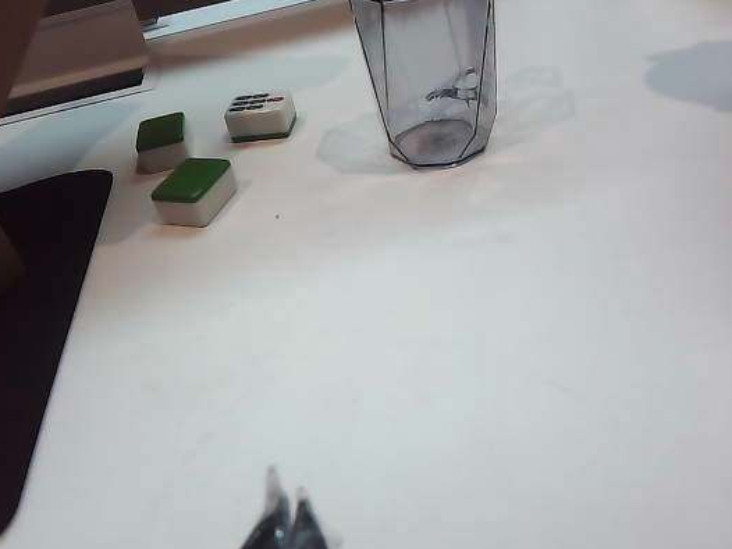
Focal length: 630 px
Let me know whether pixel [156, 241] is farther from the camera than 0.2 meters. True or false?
True.
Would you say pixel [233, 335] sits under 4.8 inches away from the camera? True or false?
False.
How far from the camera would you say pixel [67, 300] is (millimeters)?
333 millimeters.
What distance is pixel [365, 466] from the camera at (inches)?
9.1 inches.
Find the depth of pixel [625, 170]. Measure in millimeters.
343 millimeters.
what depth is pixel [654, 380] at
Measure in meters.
0.239 meters.
